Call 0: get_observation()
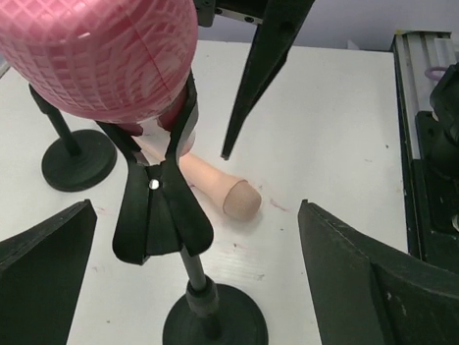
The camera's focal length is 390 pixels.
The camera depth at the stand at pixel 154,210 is 14.8 cm.
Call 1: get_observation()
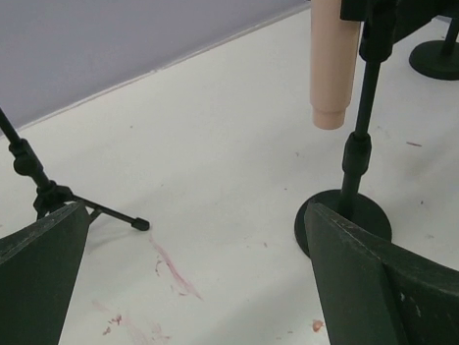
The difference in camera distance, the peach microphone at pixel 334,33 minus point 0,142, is -39.5 cm.
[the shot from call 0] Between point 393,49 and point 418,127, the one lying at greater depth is point 393,49.
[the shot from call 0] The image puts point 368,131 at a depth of 56.9 cm.
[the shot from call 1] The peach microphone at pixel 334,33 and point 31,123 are 60.1 cm apart.
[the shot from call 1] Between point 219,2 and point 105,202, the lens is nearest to point 105,202.
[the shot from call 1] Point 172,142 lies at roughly 60.2 cm from the camera.
